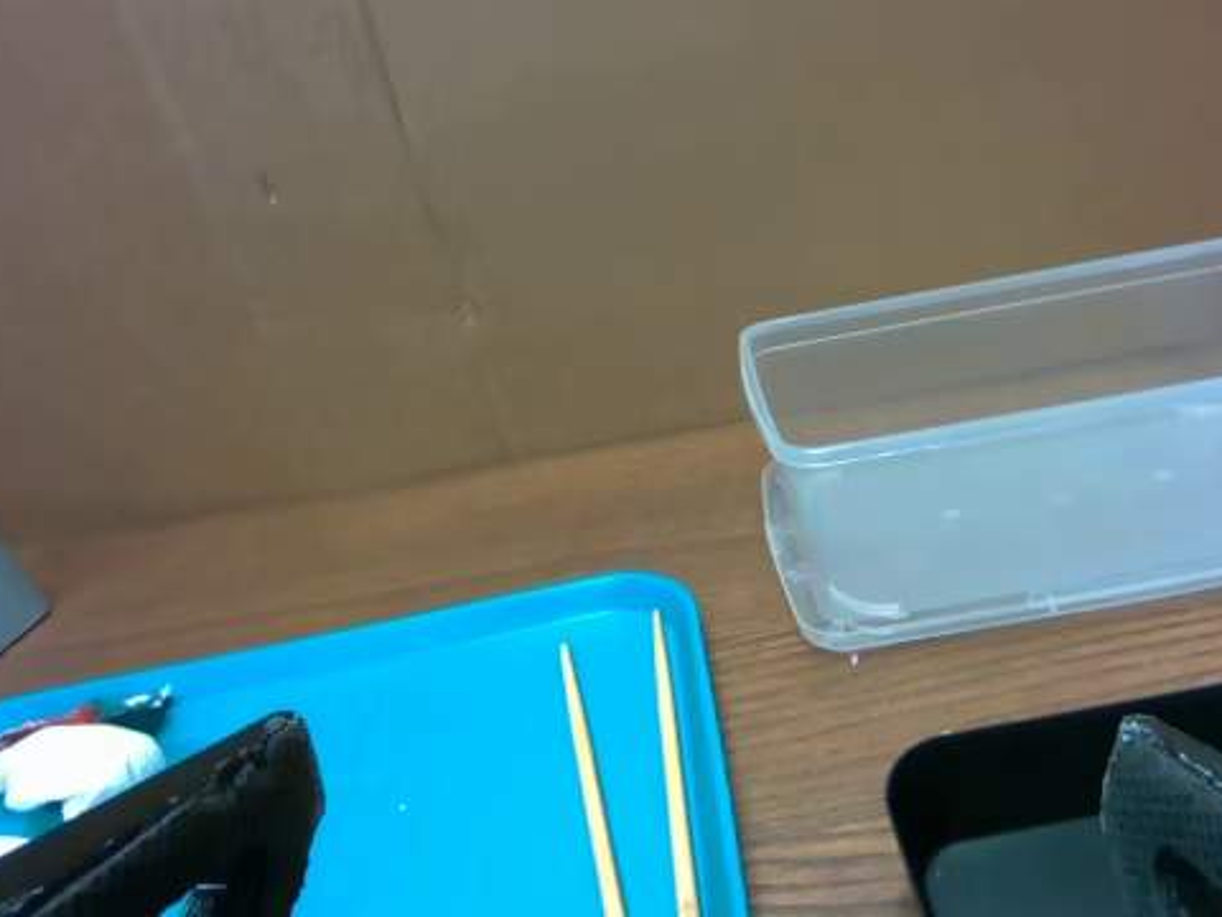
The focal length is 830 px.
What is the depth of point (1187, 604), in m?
0.369
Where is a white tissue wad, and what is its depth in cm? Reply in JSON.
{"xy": [72, 765], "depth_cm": 35.0}
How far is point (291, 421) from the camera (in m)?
0.624
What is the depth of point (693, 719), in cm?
35.0
